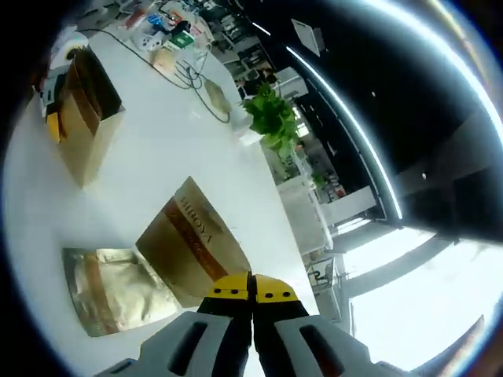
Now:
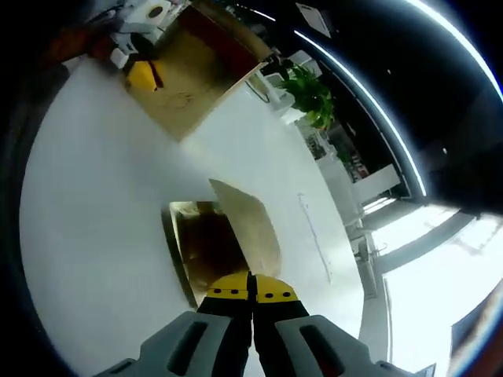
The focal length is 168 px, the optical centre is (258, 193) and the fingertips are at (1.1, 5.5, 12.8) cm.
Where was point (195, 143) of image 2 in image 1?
[101, 186]
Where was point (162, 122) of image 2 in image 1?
[70, 168]
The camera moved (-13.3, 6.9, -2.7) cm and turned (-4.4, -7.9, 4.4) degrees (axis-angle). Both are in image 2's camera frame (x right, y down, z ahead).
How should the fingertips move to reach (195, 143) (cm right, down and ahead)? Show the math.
Same point in image 1: (101, 186)
Lens distortion: too large to triangulate
Depth ≈ 23.5 cm
Right of the camera ≈ -9.7 cm
Down from the camera ≈ -7.6 cm
From the fingertips = (right, down, depth) − fingertips = (-9.7, -7.6, 23.5) − (1.1, 5.5, 12.8) = (-10.8, -13.1, 10.7) cm
Between the fingers? no
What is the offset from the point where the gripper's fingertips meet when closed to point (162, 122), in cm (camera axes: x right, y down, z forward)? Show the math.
Same point in image 1: (70, 168)
Lens distortion: too large to triangulate
Depth ≈ 18.2 cm
Right of the camera ≈ -12.9 cm
Down from the camera ≈ -9.4 cm
From the fingertips = (right, down, depth) − fingertips = (-12.9, -9.4, 18.2) − (1.1, 5.5, 12.8) = (-14.0, -14.9, 5.4) cm
Between the fingers? no
